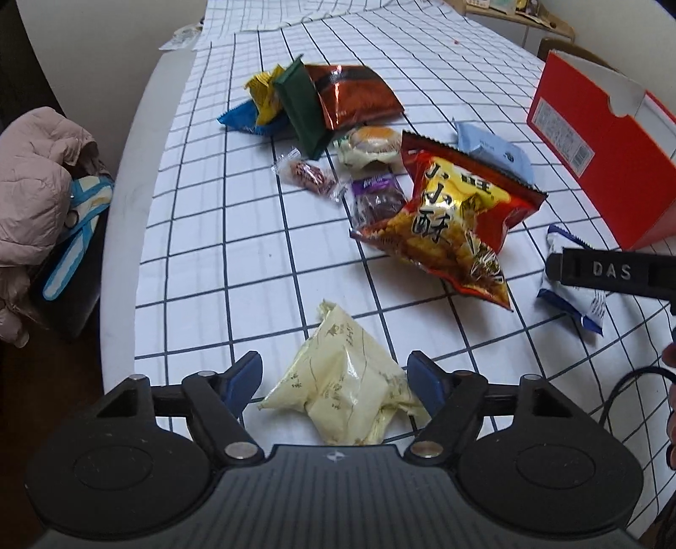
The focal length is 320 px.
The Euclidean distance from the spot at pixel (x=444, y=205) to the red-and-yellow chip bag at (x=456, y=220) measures 11 millimeters.
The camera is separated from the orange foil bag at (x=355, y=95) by 260 millimeters.
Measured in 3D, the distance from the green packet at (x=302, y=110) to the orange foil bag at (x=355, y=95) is 60 millimeters.
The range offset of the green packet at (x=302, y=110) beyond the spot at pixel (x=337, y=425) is 106 millimeters.
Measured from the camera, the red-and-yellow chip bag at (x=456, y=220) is 156 millimeters away.
